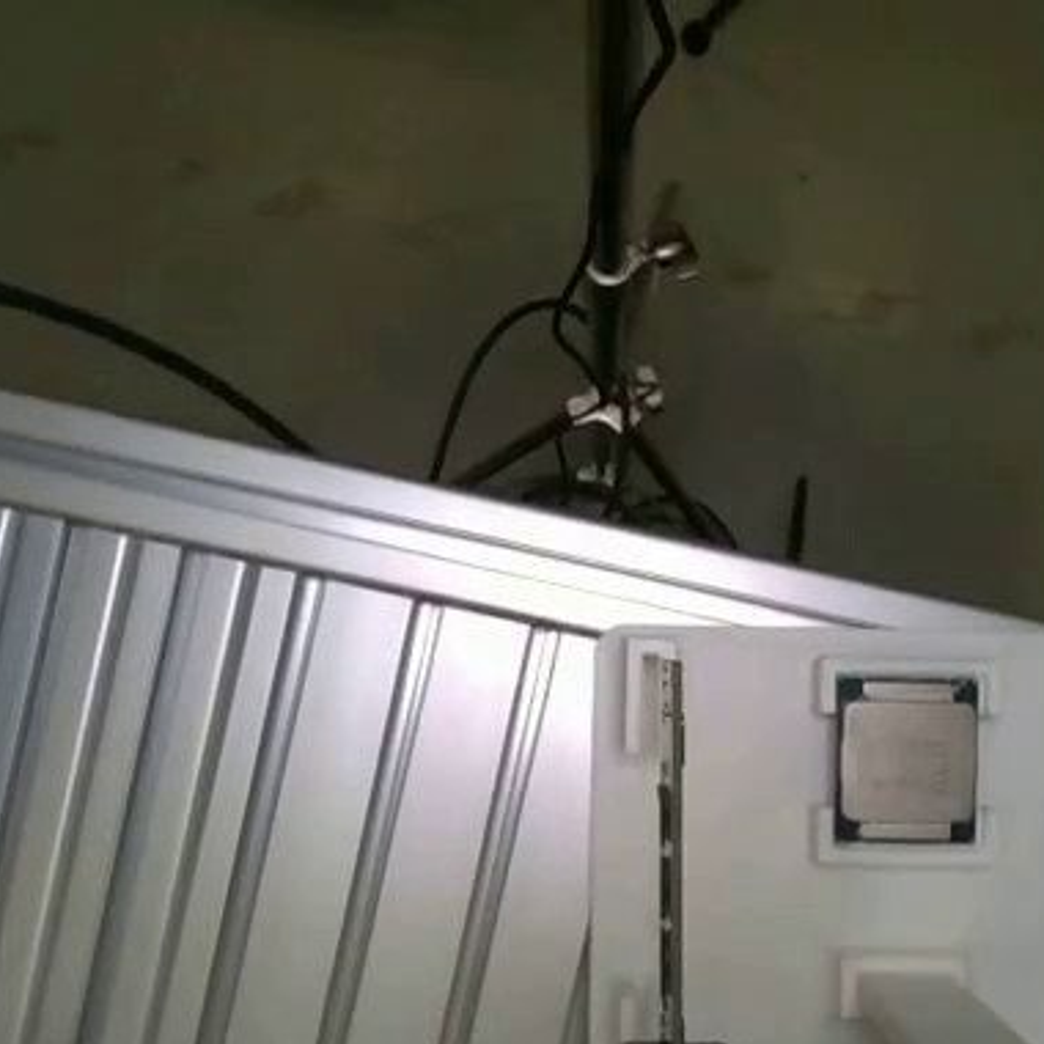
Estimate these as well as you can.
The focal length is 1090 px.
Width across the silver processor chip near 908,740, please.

Approx. 43 millimetres

